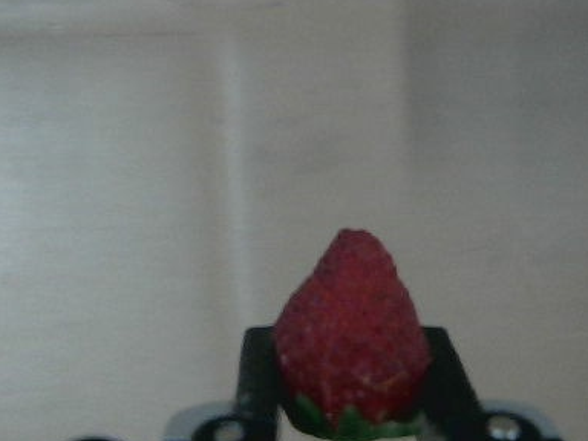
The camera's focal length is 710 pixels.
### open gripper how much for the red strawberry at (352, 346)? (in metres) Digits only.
0.029

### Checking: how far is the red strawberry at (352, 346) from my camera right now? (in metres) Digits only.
0.128

